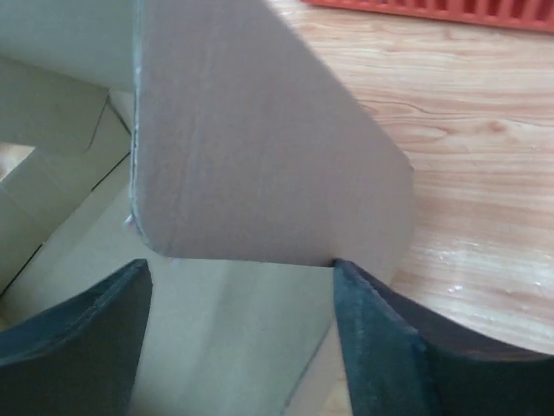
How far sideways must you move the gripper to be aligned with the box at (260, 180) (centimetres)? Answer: right by 1.2 centimetres
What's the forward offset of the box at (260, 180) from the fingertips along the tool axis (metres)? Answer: 0.006 metres
